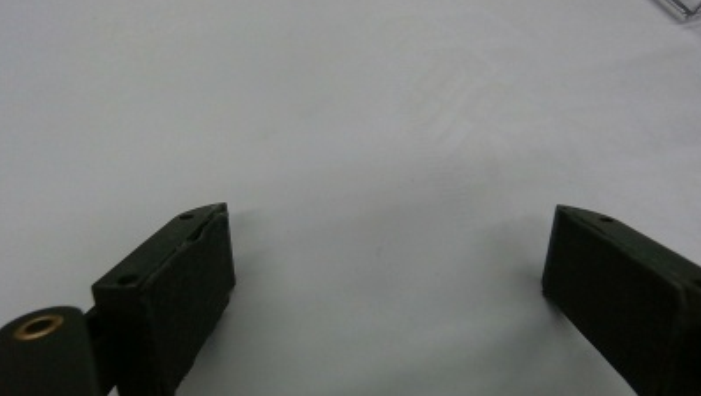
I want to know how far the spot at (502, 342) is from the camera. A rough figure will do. 10 cm.
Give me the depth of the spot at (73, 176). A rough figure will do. 12 cm.
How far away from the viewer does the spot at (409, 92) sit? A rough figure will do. 14 cm.
